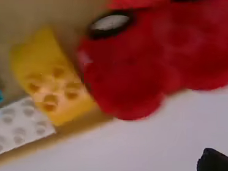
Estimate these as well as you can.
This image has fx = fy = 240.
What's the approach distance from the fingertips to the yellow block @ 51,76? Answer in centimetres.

6.2 cm

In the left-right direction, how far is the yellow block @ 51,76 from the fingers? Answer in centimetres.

1.7 cm left

